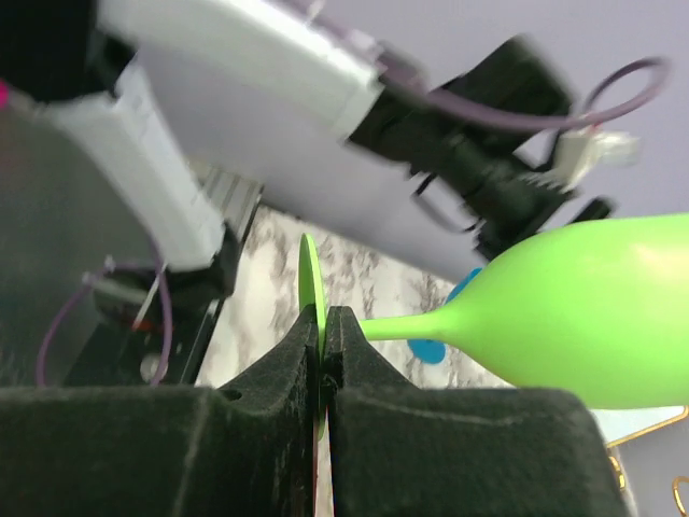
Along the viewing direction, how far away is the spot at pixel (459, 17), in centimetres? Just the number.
53
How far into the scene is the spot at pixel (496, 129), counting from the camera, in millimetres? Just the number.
338
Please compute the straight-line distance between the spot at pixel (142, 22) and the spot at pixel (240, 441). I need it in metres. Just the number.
0.30
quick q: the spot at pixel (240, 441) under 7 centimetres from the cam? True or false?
True.
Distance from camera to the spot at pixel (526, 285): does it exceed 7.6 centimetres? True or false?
True.
